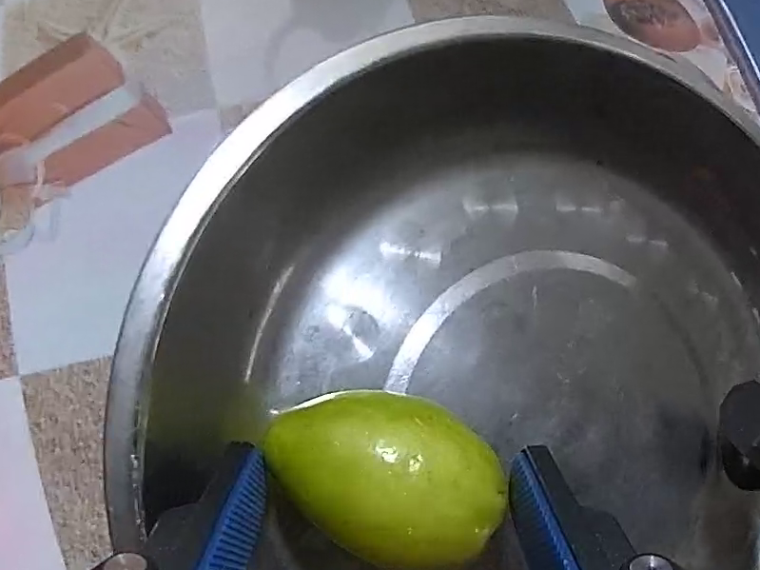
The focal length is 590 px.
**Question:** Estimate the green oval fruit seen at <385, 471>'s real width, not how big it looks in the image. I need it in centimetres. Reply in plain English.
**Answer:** Edge to edge, the green oval fruit seen at <385, 471> spans 4.6 centimetres.

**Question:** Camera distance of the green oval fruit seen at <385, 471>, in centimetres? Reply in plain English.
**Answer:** The green oval fruit seen at <385, 471> has a depth from the camera of 10.4 centimetres.

